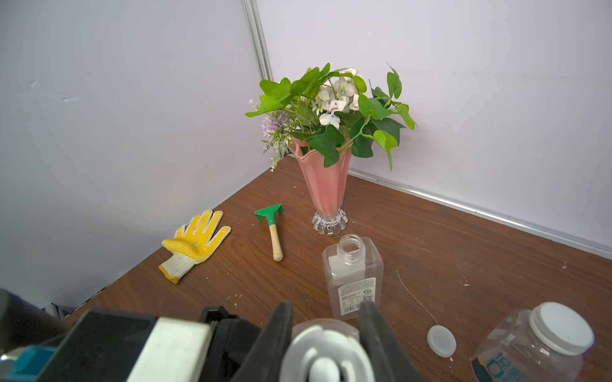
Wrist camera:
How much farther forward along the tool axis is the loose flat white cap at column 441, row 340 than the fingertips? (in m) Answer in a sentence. The remaining forward travel before the fingers are even with the loose flat white cap at column 441, row 340 is 0.146 metres.
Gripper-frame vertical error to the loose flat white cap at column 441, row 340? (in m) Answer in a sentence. The TCP, moving up or down in gripper coordinates to center on the loose flat white cap at column 441, row 340, needs to go 0.262 metres down.
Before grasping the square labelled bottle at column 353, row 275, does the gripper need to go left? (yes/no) no
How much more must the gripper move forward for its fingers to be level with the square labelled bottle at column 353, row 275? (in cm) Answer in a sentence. Projected onto the approach axis, the distance from the fingertips to the square labelled bottle at column 353, row 275 comes to 17.2 centimetres.
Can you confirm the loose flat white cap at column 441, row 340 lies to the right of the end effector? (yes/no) yes
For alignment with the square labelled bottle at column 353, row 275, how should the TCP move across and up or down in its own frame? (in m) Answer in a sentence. To center the square labelled bottle at column 353, row 275 on the tool axis, the gripper moves 0.053 metres right and 0.157 metres down.
